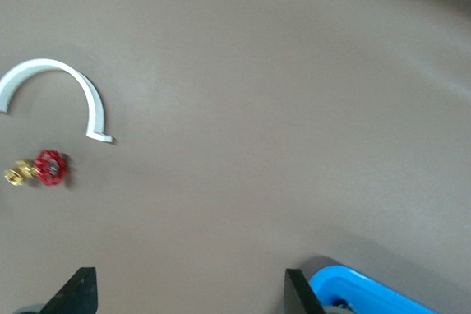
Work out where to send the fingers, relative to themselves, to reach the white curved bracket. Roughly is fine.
Left by 26 centimeters; up by 17 centimeters; forward by 31 centimeters

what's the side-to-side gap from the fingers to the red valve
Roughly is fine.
Left by 21 centimeters

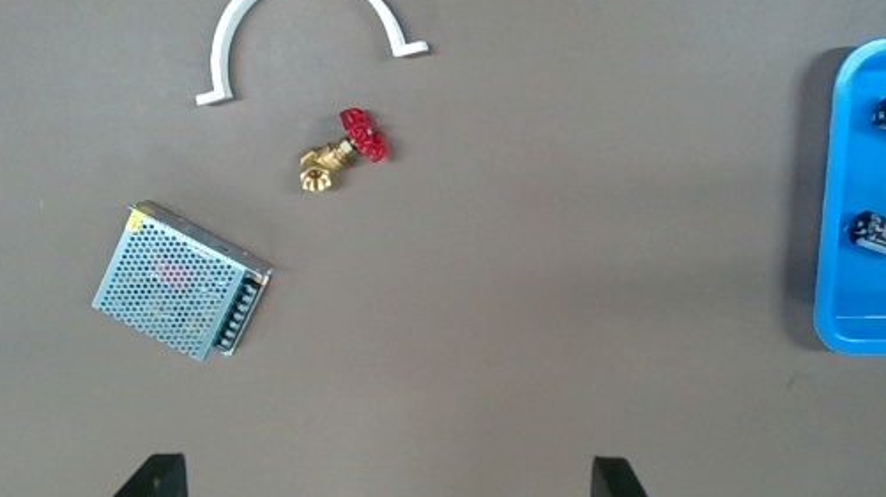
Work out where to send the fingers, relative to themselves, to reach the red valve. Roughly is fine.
Left by 4 centimeters; up by 10 centimeters; forward by 41 centimeters

